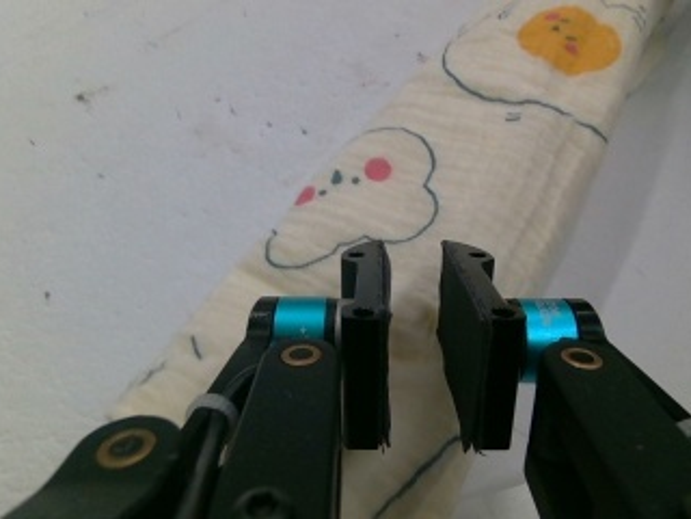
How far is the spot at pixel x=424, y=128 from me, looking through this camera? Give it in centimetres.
14.8 centimetres
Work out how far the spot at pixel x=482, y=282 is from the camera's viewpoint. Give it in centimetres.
8.5 centimetres
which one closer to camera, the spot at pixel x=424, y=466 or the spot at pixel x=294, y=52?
the spot at pixel x=424, y=466
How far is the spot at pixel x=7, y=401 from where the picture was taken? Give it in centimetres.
12.8 centimetres
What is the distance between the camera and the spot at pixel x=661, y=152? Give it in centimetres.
19.6 centimetres
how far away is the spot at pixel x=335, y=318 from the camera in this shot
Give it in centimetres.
8.2 centimetres
